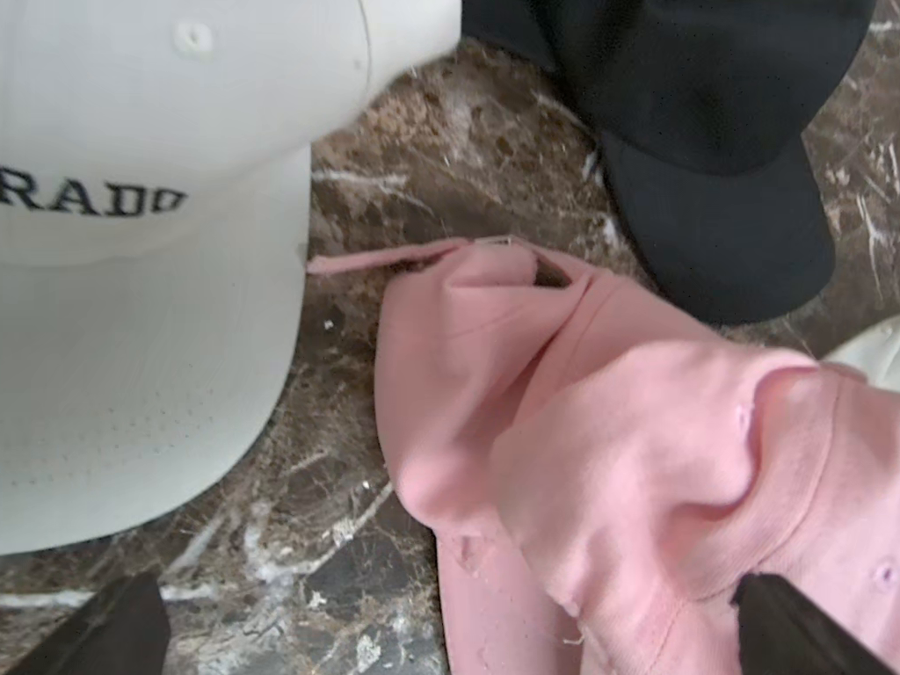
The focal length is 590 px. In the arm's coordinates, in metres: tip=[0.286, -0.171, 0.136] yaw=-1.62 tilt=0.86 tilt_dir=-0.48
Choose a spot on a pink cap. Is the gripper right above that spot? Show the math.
Pink cap: at (625, 460)
Spot straight below the gripper: (286, 522)
Gap right in the picture ≈ 0.063 m
Gap up in the picture ≈ 0.019 m
Picture right, in the arm's axes = (cos(yaw), sin(yaw)) = (cos(-1.62), sin(-1.62)) = (-0.049, -0.999)
Picture up, in the arm's axes = (-sin(yaw), cos(yaw)) = (0.999, -0.049)
Move = gap right × picture right + gap up × picture up = 0.063 × (-0.049, -0.999) + 0.019 × (0.999, -0.049) = (0.016, -0.064) m
Goal = tip + move = (0.286, -0.171) + (0.016, -0.064) = (0.302, -0.235) m
Distance to move = √(0.016² + (-0.064)²) = 0.066 m
Lined up (within 0.02 m)? 0.066 ≥ 0.02, so no
